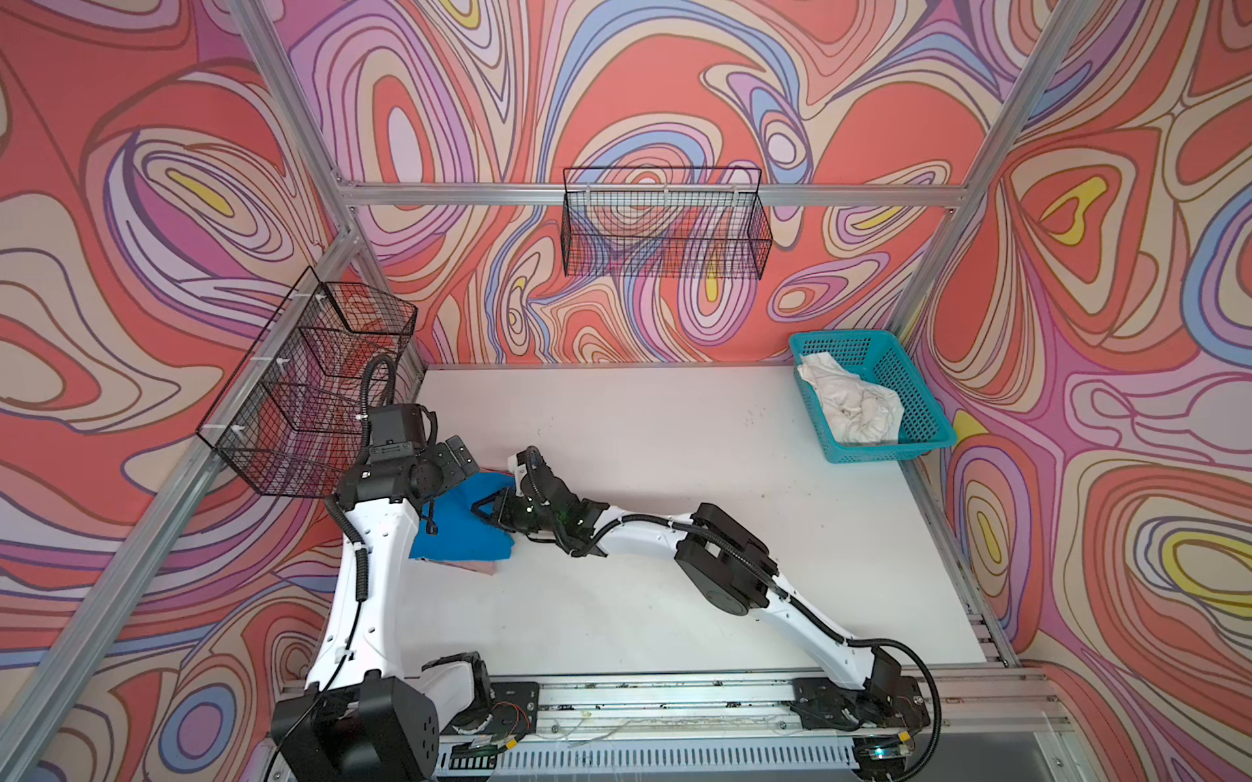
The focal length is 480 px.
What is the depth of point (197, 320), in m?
0.629
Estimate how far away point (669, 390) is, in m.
1.272
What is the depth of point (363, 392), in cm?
58.6
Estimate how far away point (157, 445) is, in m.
0.577
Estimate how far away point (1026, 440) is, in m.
0.802
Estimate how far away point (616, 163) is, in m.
0.913
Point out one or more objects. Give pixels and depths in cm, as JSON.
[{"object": "aluminium corner frame post", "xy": [306, 114], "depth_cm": 80.6}, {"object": "aluminium horizontal frame bar", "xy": [350, 195], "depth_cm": 90.4}, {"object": "aluminium right frame post", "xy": [1026, 99], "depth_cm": 79.4}, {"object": "aluminium left diagonal frame bar", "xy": [177, 501], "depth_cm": 56.2}, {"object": "white crumpled t shirt", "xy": [859, 410], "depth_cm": 109.3}, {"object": "teal plastic basket", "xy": [878, 357], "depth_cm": 119.5}]
